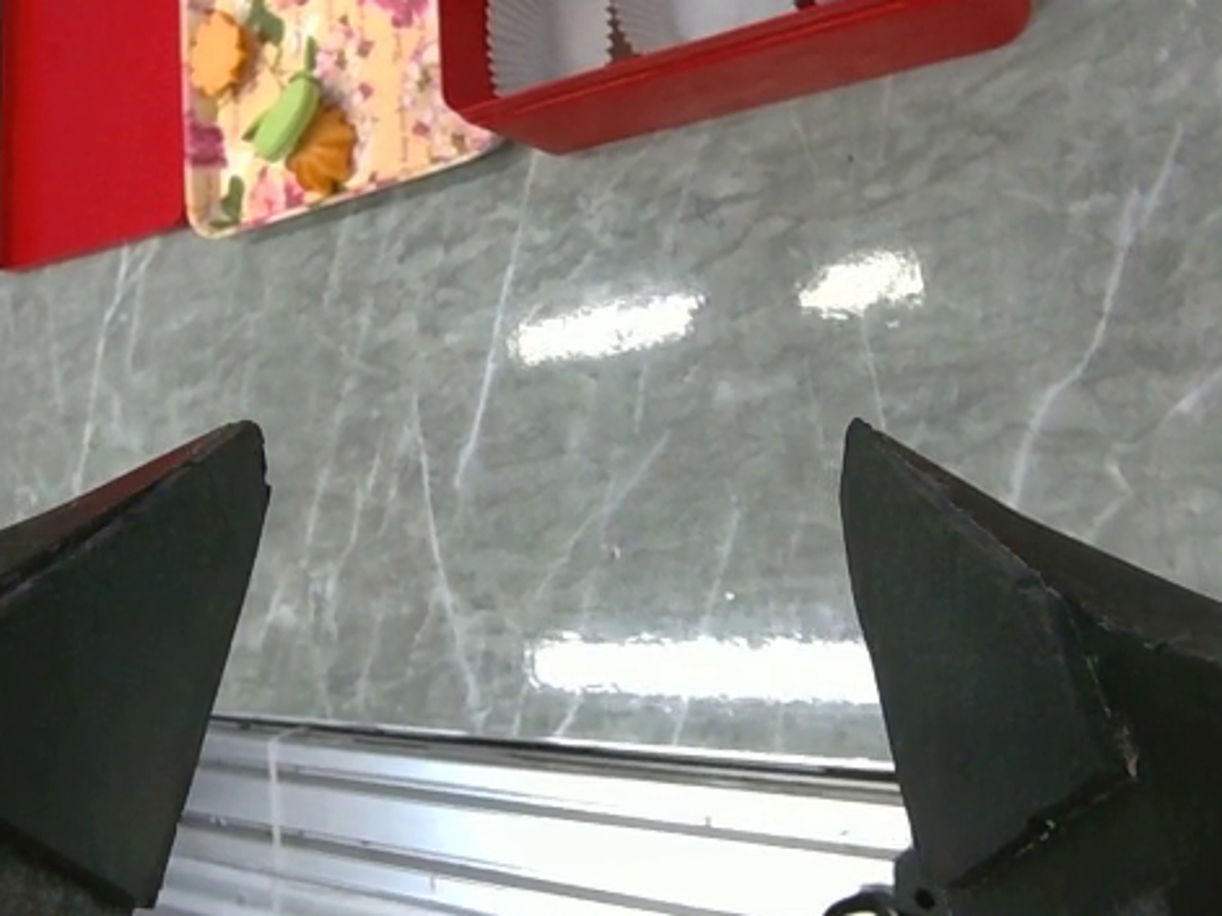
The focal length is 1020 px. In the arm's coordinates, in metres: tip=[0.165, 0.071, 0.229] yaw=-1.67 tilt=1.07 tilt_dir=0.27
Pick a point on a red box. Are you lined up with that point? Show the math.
Red box: pixel (969, 6)
Where the gripper would land if lowered vertically: (954, 426)
Offset right in the picture ≈ 0.018 m
Offset up in the picture ≈ 0.126 m
Picture right, in the arm's axes = (cos(yaw), sin(yaw)) = (cos(-1.67), sin(-1.67)) = (-0.099, -0.995)
Picture up, in the arm's axes = (-sin(yaw), cos(yaw)) = (0.995, -0.099)
Move = offset right · picture right + offset up · picture up = 0.018 · (-0.099, -0.995) + 0.126 · (0.995, -0.099) = (0.124, -0.030) m
Target = tip + move = (0.165, 0.071) + (0.124, -0.030) = (0.289, 0.041) m
Distance to move = √(0.124² + (-0.030)²) = 0.128 m
Lined up (within 0.02 m)? 0.128 ≥ 0.02, so no
